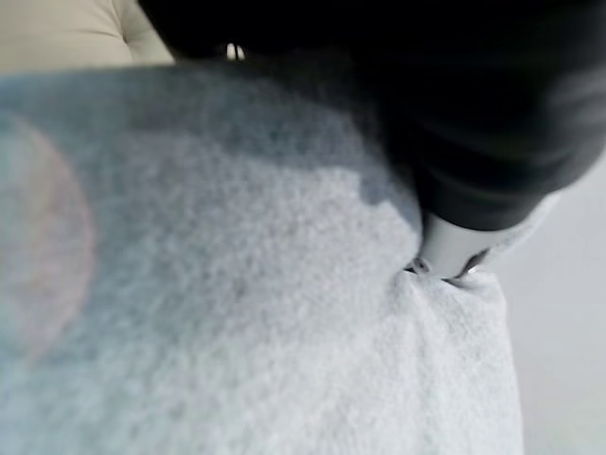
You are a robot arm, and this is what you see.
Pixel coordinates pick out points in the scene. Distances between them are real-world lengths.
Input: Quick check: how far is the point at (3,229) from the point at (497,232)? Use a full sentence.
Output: Measured in 3D, the distance from the point at (3,229) to the point at (497,232) is 10.6cm.
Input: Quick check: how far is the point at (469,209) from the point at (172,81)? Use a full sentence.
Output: Measured in 3D, the distance from the point at (469,209) to the point at (172,81) is 7.4cm.
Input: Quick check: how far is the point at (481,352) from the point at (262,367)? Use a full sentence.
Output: Measured in 3D, the distance from the point at (481,352) to the point at (262,367) is 8.6cm.
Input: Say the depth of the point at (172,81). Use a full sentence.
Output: In this image, the depth of the point at (172,81) is roughly 6.1cm.
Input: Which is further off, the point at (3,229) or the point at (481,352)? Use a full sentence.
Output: Of the point at (3,229) and the point at (481,352), the one with the larger depth is the point at (481,352).
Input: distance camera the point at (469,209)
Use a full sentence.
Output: The estimated depth of the point at (469,209) from the camera is 7.5cm.
